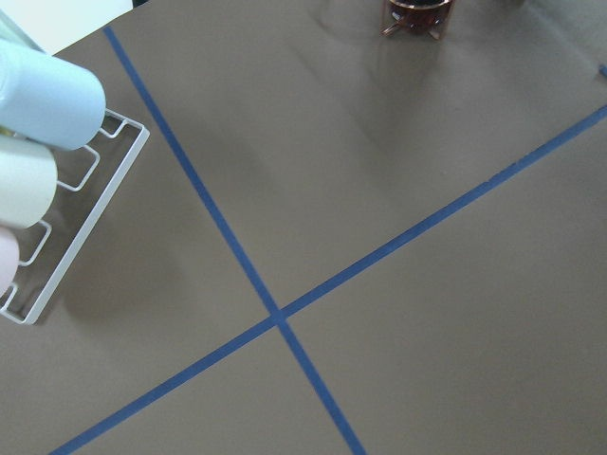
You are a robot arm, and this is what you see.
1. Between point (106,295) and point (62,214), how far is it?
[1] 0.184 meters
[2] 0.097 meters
2
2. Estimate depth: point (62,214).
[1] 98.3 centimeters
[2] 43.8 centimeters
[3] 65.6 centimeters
2
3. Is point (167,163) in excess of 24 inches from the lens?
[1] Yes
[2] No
2
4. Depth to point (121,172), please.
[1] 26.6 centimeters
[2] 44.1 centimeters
2
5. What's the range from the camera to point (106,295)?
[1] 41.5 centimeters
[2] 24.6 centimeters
1
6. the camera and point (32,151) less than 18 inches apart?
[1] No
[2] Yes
2
